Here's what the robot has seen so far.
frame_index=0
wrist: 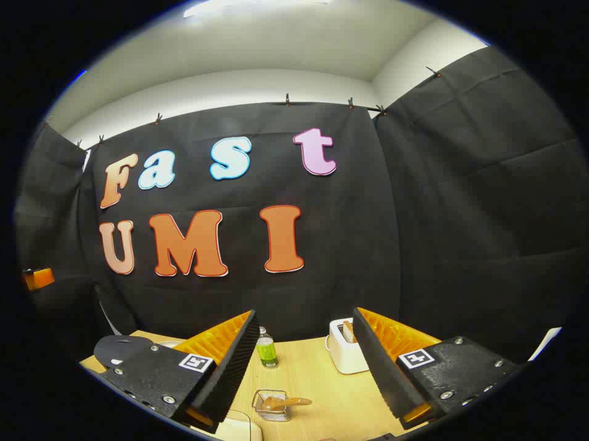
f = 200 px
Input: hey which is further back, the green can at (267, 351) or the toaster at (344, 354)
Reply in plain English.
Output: The green can lies farther out.
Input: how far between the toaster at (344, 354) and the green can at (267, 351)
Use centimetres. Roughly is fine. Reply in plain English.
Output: I'd say 24 cm.
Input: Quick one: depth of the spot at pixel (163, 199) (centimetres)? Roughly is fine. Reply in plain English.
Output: Somewhere near 77 cm.
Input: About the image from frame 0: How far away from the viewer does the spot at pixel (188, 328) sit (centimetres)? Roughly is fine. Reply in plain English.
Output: It's roughly 70 cm from the lens.
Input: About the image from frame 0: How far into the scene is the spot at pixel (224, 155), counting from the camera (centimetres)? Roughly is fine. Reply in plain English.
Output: It's about 80 cm away.
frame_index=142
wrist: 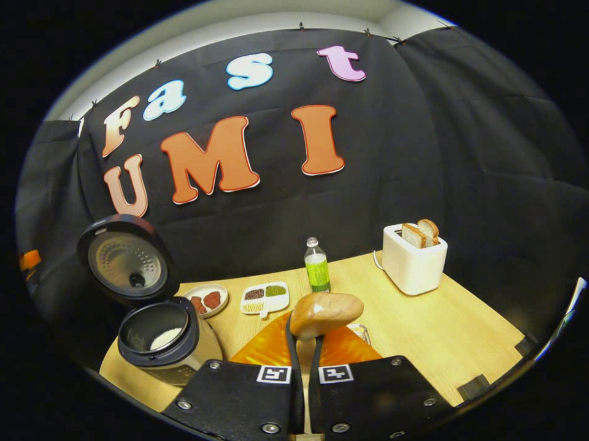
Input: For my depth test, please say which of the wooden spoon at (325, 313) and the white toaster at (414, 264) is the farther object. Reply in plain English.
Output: Looks like the white toaster.
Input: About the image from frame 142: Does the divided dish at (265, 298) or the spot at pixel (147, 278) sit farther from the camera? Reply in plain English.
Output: It would be the divided dish at (265, 298).
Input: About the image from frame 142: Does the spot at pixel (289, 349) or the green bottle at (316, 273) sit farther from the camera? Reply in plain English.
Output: I think the green bottle at (316, 273).
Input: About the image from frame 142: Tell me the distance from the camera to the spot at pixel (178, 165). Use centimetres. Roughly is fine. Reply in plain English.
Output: It's roughly 65 cm from the lens.
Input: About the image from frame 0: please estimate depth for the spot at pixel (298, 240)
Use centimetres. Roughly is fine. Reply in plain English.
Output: Close to 79 cm.
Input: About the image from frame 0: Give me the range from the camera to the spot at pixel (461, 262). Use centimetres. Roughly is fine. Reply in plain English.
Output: I'd estimate 51 cm.
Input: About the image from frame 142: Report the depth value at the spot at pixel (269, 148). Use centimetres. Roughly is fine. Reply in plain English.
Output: Maybe 65 cm.
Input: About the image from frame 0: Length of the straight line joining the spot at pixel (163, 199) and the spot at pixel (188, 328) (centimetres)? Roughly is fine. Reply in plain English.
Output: Approximately 71 cm.
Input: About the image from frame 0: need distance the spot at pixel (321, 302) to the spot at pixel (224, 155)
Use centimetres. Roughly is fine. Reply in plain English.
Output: approx 85 cm
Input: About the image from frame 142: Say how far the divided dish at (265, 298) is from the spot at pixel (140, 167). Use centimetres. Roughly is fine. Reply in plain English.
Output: My estimate is 82 cm.
